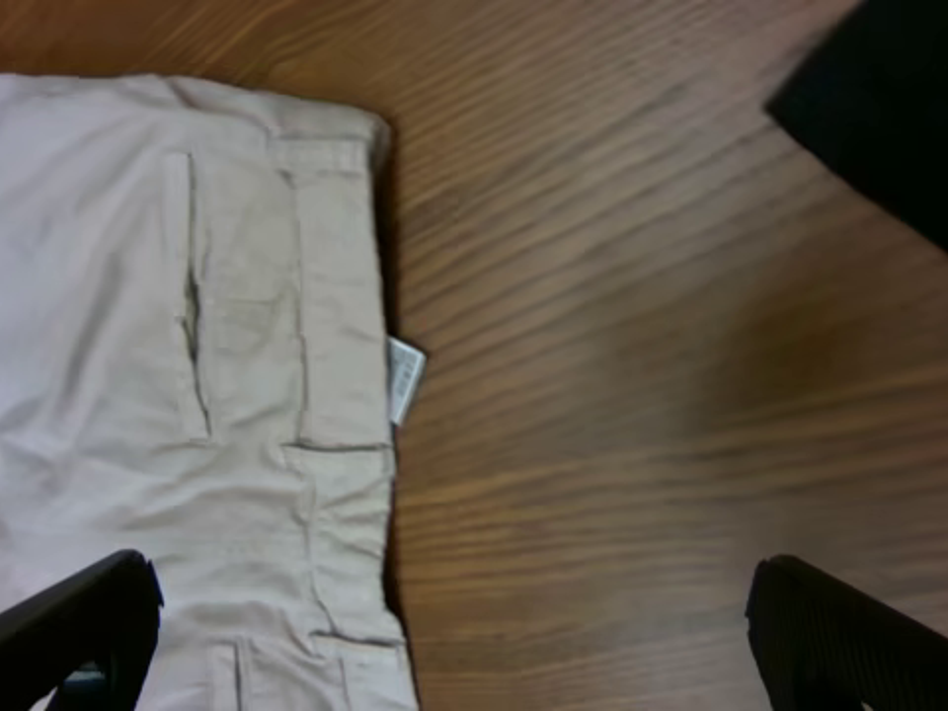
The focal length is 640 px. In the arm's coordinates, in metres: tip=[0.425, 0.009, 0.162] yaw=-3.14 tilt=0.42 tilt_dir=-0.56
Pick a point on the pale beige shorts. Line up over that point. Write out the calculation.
Pale beige shorts: pixel (109, 378)
Spot straight below the gripper: (610, 359)
Offset right in the image ≈ -0.262 m
Offset up in the image ≈ -0.032 m
Image right, in the arm's axes = (cos(yaw), sin(yaw)) = (cos(-3.14), sin(-3.14)) = (-1.000, -0.002)
Image up, in the arm's axes = (-sin(yaw), cos(yaw)) = (0.002, -1.000)
Move = offset right × image right + offset up × image up = -0.262 × (-1.000, -0.002) + (-0.032) × (0.002, -1.000) = (0.262, 0.033) m
Goal = tip + move = (0.425, 0.009) + (0.262, 0.033) = (0.687, 0.042) m
Length of the move = √(0.262² + 0.033²) = 0.264 m
Lined up already (within 0.02 m)? 0.264 ≥ 0.02, so no
